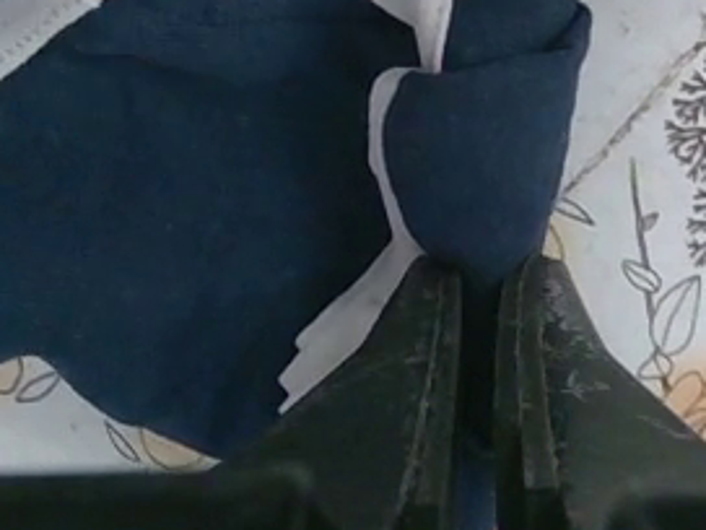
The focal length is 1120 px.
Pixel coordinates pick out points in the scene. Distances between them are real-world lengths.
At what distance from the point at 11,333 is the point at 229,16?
0.06m

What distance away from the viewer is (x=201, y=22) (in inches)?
5.86

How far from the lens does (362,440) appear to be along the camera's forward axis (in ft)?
0.28

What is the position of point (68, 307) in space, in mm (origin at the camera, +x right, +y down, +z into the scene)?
(-39, 5, 165)

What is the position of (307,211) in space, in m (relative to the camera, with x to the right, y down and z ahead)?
(-0.006, -0.007, 0.153)

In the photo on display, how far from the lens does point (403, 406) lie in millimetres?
93

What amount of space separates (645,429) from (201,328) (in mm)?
88

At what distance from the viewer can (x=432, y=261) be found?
0.13 metres

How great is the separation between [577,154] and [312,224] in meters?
0.04

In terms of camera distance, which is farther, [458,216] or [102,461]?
[102,461]

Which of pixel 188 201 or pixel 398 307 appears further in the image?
pixel 188 201

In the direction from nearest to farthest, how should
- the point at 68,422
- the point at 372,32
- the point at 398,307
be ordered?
the point at 398,307 < the point at 372,32 < the point at 68,422

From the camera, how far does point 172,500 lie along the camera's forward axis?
3.5 cm

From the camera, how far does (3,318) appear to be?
16.8 cm

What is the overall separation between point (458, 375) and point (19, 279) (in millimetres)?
86

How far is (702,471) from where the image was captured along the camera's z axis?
7.6cm

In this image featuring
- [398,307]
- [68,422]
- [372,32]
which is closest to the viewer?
[398,307]

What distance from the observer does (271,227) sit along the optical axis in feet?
0.51

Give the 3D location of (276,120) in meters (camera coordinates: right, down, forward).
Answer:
(-0.010, -0.019, 0.151)

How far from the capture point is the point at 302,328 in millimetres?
160

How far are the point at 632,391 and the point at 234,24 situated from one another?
7.9cm

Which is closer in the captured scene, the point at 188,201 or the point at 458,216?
the point at 458,216
